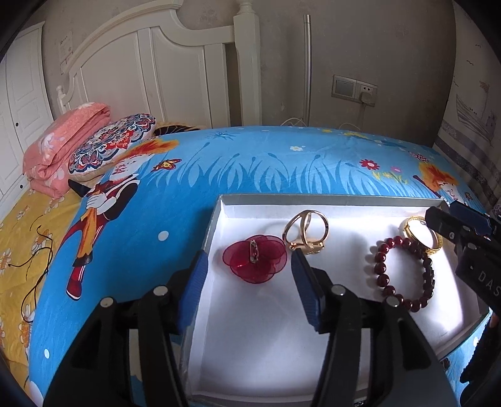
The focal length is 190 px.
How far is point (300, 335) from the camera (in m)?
0.115
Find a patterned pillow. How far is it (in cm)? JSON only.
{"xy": [103, 149], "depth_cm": 43.3}
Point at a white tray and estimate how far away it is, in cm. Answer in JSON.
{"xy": [254, 349], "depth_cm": 10.9}
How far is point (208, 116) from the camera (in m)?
0.715
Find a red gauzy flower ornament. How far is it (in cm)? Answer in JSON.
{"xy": [254, 259], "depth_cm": 14.0}
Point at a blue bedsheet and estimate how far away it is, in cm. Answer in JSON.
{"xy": [147, 232], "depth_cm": 19.3}
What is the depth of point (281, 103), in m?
0.657
